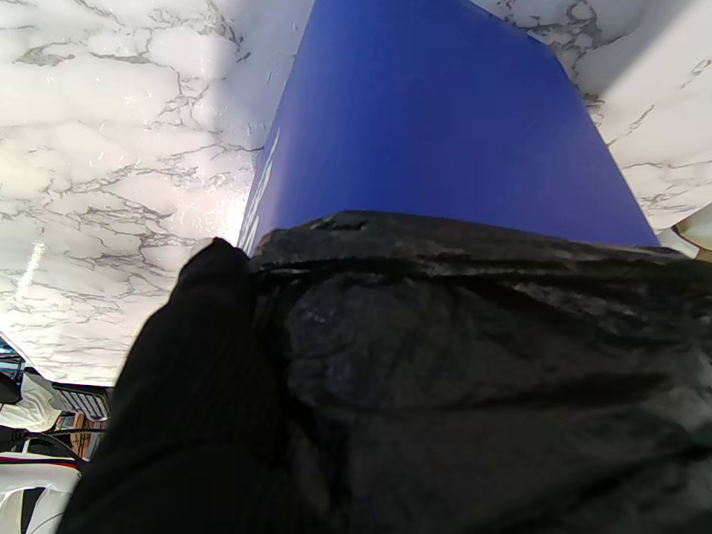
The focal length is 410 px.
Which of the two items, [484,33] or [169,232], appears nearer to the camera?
[484,33]

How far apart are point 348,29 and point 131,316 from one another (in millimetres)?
517

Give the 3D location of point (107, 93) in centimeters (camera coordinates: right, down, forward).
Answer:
(-16.1, -11.2, 26.1)

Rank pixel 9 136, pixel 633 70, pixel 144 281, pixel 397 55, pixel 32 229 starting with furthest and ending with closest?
pixel 144 281 → pixel 32 229 → pixel 9 136 → pixel 633 70 → pixel 397 55

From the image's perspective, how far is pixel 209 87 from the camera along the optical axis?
0.849 feet

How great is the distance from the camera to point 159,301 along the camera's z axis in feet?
1.686

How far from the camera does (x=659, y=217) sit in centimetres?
37.9

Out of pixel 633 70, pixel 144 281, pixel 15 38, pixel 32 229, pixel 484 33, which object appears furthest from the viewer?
pixel 144 281

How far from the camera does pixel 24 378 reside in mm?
2065

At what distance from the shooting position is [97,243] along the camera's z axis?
1.319 ft

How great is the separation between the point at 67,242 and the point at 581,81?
18.17 inches

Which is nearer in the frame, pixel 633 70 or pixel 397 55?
pixel 397 55

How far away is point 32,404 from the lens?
2.050 m

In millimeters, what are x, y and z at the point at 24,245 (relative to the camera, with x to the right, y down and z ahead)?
(-339, -22, 403)

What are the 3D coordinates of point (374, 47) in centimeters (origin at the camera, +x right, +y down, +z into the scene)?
(0.7, -8.2, 15.5)

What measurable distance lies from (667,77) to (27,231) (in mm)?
533

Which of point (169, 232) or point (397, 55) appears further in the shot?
point (169, 232)

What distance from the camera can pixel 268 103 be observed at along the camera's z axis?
270 millimetres

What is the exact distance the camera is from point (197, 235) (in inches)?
15.53

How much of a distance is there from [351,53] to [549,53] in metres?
0.142

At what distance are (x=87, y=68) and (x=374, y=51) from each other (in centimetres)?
19.9

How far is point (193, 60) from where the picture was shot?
243 millimetres

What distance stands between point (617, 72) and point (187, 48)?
0.260 meters
